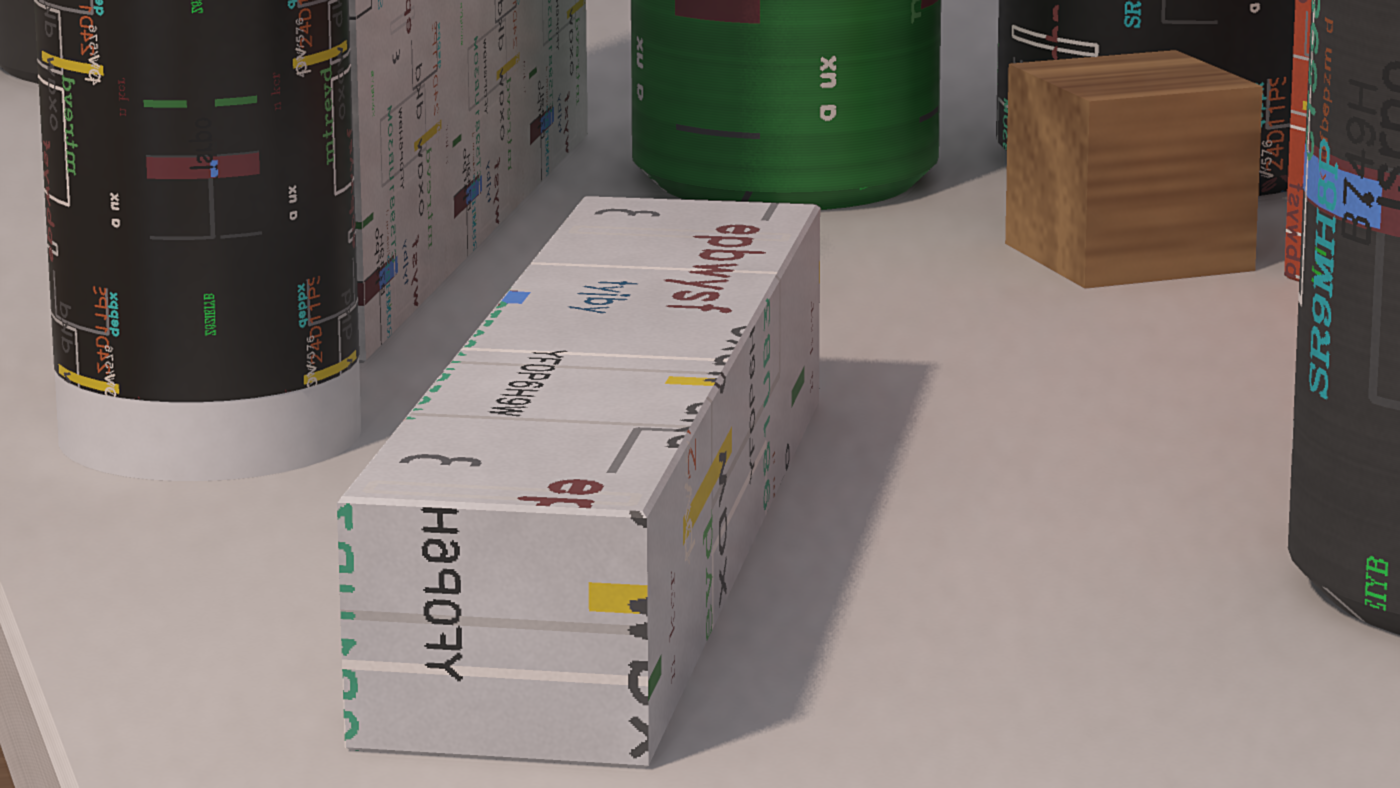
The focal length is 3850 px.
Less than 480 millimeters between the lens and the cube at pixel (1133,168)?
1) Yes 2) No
2
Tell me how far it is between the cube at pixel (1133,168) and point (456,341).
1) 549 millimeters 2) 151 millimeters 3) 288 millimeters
2
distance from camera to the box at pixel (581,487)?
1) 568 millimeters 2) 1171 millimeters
1
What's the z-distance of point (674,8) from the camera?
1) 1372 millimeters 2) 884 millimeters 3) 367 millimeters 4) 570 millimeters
2
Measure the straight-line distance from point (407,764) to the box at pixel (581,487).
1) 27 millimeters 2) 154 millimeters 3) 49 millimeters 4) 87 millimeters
3
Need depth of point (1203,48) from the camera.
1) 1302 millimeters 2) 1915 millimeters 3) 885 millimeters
3
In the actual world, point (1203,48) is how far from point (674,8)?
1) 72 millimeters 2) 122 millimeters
2
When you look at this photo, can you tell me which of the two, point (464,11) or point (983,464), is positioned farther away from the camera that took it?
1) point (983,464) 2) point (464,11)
2
